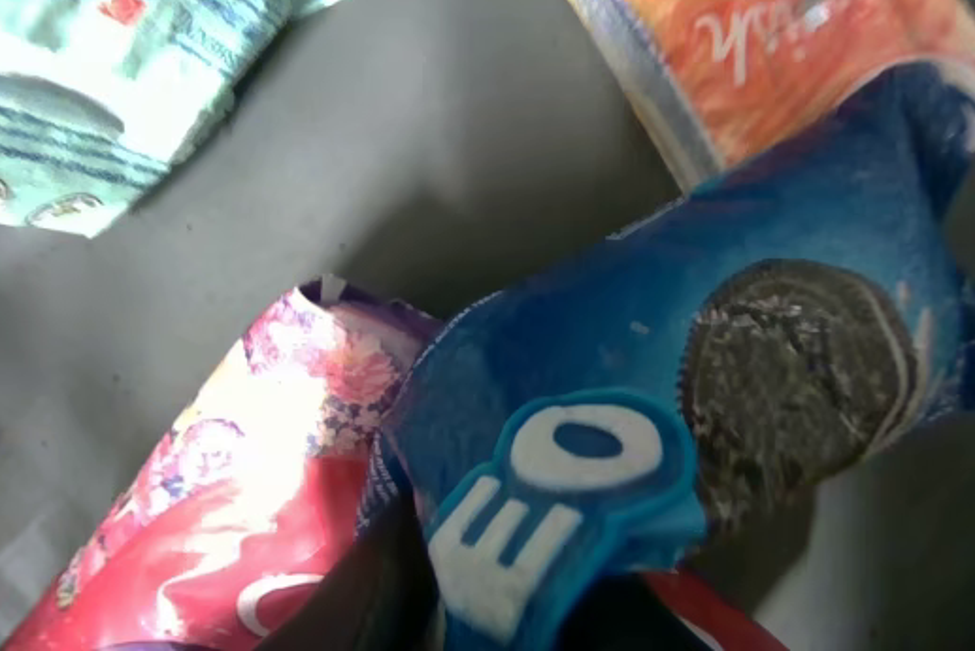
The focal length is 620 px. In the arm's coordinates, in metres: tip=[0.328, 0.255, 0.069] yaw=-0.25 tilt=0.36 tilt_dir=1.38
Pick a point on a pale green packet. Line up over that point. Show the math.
Pale green packet: at (55, 74)
Spot straight below the gripper: (471, 529)
Error right in the image ≈ -0.065 m
Error up in the image ≈ 0.069 m
Image right, in the arm's axes = (cos(yaw), sin(yaw)) = (cos(-0.25), sin(-0.25)) = (0.969, -0.247)
Image up, in the arm's axes = (-sin(yaw), cos(yaw)) = (0.247, 0.969)
Move = error right * image right + error up * image up = -0.065 * (0.969, -0.247) + 0.069 * (0.247, 0.969) = (-0.046, 0.083) m
Target = tip + move = (0.328, 0.255) + (-0.046, 0.083) = (0.282, 0.338) m
Distance to move = sqrt((-0.046)^2 + 0.083^2) = 0.095 m
Lined up to begin with (within 0.02 m)? 0.095 >= 0.02, so no
